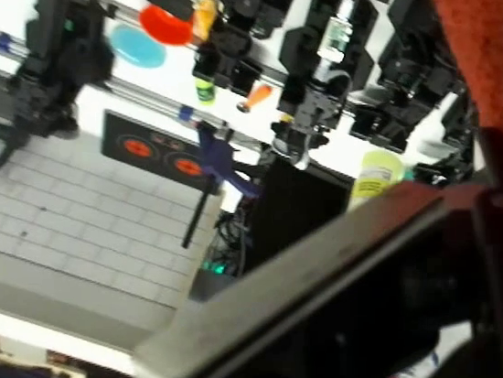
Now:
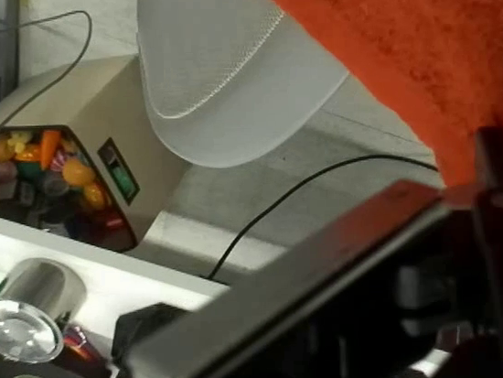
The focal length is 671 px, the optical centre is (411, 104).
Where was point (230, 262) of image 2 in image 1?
out of view
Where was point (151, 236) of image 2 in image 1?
out of view
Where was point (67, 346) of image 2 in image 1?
out of view
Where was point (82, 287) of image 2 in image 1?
out of view
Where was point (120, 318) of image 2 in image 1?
out of view
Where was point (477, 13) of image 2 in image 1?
moved
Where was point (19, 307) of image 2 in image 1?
out of view
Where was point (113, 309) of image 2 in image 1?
out of view
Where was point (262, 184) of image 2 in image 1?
out of view
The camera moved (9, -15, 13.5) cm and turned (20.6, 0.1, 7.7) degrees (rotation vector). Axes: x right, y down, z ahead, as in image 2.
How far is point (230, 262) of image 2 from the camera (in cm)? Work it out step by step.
Match in image 1: out of view, so can't triangulate
Depth by eye ≈ 155.7 cm
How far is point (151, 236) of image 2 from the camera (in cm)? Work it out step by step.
Match in image 1: out of view, so can't triangulate
Depth by eye ≈ 153.8 cm
